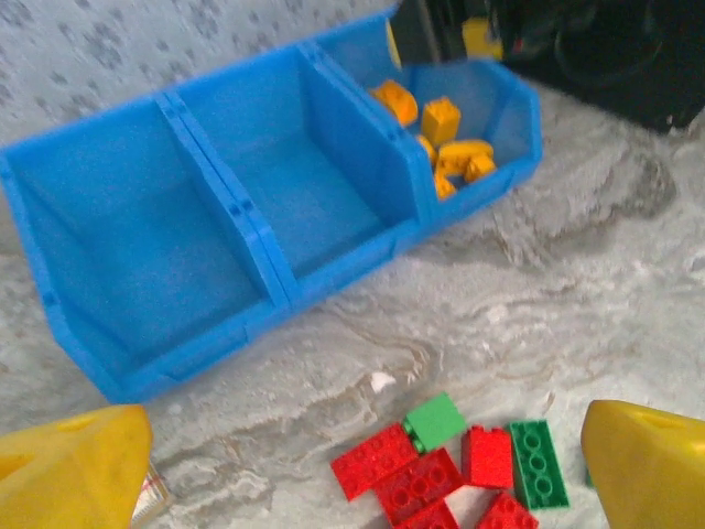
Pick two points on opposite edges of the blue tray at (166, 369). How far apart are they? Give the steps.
True size ≈ 46.0 cm
Opposite edges: (37, 288), (540, 104)
Apparent size = √((540 − 37)² + (288 − 104)²) = 536 px
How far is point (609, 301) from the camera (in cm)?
43.2
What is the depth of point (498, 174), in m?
0.441
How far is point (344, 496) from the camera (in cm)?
33.8
